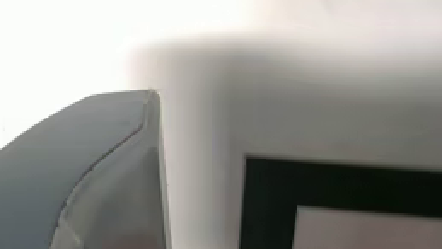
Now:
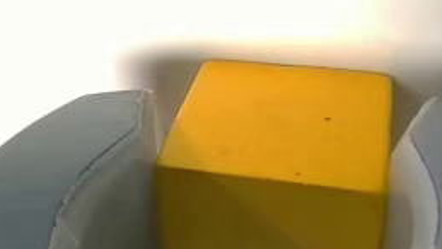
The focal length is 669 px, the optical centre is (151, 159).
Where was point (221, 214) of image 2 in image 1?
out of view
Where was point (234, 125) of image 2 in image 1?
out of view
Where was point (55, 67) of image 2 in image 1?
out of view
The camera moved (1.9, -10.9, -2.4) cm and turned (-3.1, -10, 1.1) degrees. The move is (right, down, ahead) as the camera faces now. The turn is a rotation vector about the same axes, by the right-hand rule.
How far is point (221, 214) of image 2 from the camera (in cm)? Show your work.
In image 1: out of view, so can't triangulate
Depth ≈ 11.2 cm
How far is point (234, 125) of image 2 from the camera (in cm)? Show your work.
In image 1: out of view, so can't triangulate
Depth ≈ 11.9 cm
